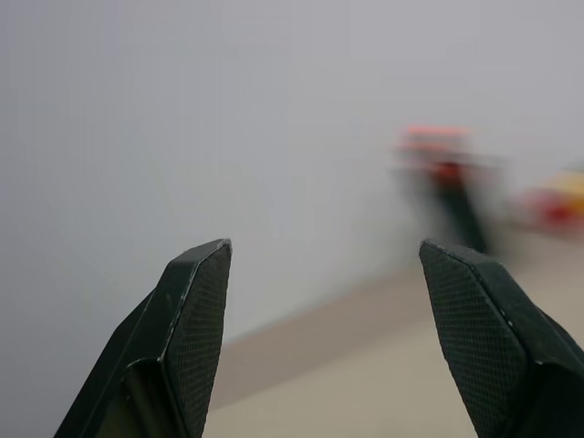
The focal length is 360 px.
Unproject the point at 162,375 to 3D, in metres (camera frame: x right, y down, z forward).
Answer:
(-0.021, 0.025, 0.058)

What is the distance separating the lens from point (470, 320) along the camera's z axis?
74 mm

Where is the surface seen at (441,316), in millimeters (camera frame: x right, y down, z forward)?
(37, 24, 91)

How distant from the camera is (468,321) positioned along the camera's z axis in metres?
0.074

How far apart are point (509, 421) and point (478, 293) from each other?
0.073ft

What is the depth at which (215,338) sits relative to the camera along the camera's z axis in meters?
0.084

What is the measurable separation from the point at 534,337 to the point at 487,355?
1.0 centimetres

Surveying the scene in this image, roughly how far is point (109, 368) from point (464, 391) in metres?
0.071

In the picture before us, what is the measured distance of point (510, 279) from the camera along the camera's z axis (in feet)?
0.233

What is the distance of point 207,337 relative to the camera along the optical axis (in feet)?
0.253

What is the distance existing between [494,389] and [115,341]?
6.9 cm

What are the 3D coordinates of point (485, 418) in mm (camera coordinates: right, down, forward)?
(37, 38, 68)

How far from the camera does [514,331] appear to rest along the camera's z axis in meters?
0.061

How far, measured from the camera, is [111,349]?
0.202 feet

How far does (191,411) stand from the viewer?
0.218 ft

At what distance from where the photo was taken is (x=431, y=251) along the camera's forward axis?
0.097 m
